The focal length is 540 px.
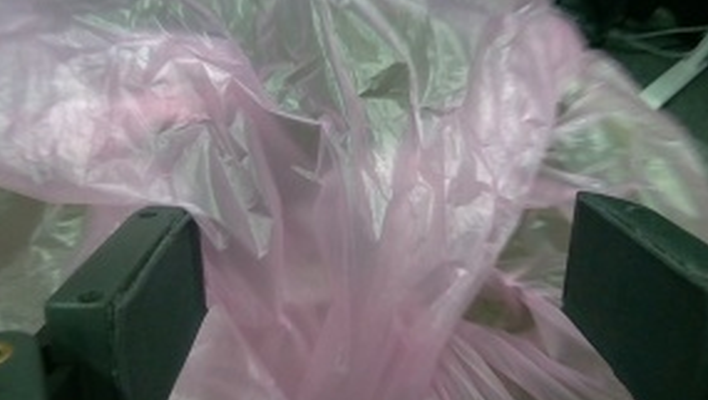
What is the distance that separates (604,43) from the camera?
67.80 inches

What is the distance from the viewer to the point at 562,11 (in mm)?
1757

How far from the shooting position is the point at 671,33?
174.5 centimetres

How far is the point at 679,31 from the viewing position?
173.7 centimetres

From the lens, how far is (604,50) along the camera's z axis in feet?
5.588

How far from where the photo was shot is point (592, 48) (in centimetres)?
171.3

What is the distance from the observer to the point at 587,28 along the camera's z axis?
5.644 ft

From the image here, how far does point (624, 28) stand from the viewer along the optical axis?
175.8cm
